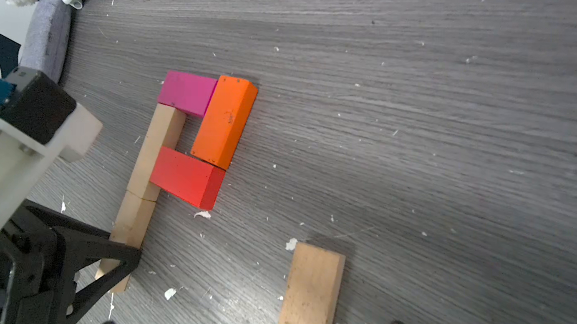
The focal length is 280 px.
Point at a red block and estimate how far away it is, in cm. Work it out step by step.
Location: (186, 176)
Opposite edges: (179, 197), (195, 158)
Size in pixels = sqrt((195 - 179)**2 + (197 - 158)**2) = 42 px
True size ~ 2.9 cm
Distance from the camera = focal length * true size / size in pixels = 280 * 2.9 / 42 = 19.3 cm
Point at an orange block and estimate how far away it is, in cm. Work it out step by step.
Location: (231, 102)
Opposite edges: (208, 162), (241, 79)
Size in pixels = sqrt((241 - 208)**2 + (162 - 79)**2) = 89 px
True size ~ 5.9 cm
Distance from the camera = focal length * true size / size in pixels = 280 * 5.9 / 89 = 18.6 cm
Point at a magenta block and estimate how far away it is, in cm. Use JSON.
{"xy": [186, 91], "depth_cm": 22.6}
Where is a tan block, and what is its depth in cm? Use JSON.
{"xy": [317, 265], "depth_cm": 14.3}
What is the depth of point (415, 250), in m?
0.136
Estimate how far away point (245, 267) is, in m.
0.182
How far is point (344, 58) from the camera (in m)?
0.177
